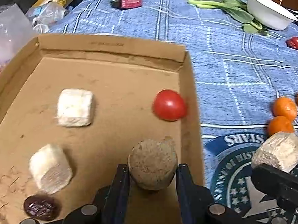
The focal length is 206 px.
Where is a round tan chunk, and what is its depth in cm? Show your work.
Pixel: (152, 163)
Opposite edges: (148, 139), (158, 191)
Apparent size = sqrt((158 - 148)**2 + (191 - 139)**2) = 53 px
Physical size ~ 3.0 cm
Depth = focal length * physical size / apparent size = 206 * 3.0 / 53 = 11.7 cm
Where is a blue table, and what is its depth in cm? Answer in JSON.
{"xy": [238, 78], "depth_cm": 25.7}
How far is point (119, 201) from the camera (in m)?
0.086
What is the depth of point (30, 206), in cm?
11.7
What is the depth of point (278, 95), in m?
0.252
